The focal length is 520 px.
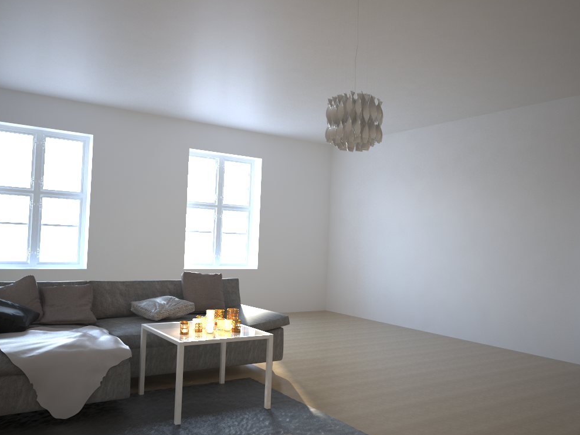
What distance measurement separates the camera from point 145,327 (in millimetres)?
3660

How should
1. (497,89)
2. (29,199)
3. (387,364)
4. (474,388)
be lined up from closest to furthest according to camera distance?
(474,388) < (387,364) < (497,89) < (29,199)

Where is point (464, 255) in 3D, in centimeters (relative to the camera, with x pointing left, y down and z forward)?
(-219, 48, 651)

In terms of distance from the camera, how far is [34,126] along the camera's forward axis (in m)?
6.31

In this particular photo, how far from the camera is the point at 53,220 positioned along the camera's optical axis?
6624mm

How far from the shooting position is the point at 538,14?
364 cm

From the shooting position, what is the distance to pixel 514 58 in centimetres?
448

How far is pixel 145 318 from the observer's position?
4.46m

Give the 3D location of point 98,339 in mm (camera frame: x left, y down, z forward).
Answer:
(1278, 818, 3470)

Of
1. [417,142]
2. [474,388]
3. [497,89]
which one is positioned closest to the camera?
[474,388]

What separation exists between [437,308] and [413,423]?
3663 millimetres

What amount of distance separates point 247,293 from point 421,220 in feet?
9.20

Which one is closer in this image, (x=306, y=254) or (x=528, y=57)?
(x=528, y=57)

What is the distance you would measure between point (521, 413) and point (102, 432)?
9.14ft

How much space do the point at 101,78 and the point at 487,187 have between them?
15.1 ft

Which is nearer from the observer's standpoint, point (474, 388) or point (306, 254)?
point (474, 388)

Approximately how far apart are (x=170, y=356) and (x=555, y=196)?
4.31m

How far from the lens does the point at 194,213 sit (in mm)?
7703

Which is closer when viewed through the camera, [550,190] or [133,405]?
[133,405]

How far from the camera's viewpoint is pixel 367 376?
14.7 ft

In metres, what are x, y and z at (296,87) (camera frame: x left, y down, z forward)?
(-0.07, -1.39, 5.57)

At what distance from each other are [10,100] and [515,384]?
243 inches

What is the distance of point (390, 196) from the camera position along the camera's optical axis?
764 cm
